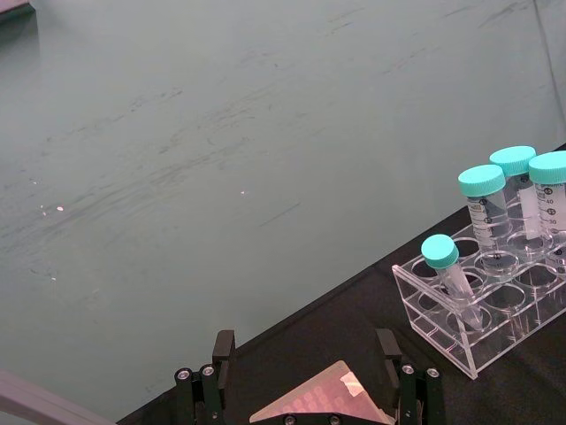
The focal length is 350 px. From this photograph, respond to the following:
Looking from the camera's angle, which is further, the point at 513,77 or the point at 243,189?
the point at 513,77

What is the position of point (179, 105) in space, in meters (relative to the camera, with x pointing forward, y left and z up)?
(0.666, 0.200, 0.194)

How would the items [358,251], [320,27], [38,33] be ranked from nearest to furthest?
[38,33] < [320,27] < [358,251]

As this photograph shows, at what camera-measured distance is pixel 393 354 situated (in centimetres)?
13.5

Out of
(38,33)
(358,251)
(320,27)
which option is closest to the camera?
(38,33)

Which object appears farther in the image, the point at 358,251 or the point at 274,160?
the point at 358,251

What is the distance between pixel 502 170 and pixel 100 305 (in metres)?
0.711

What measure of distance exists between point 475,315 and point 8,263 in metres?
0.735

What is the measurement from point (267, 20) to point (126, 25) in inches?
10.24

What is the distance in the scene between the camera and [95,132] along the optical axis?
62.9 cm

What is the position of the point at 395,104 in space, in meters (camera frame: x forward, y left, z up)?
(0.823, -0.264, 0.244)

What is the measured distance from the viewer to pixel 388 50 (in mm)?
783

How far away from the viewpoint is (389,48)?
78.3cm

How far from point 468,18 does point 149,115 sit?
77.1cm

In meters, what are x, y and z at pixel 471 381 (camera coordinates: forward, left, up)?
(0.319, -0.173, -0.161)

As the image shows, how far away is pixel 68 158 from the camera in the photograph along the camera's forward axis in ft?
2.043

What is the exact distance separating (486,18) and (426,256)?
81.2 centimetres

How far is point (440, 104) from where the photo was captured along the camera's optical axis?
86.5 centimetres

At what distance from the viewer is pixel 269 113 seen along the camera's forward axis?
72.7cm

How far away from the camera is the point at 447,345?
1.169 feet

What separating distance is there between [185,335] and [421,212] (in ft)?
2.178

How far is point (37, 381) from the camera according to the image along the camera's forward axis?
2.201 ft

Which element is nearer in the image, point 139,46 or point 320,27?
point 139,46
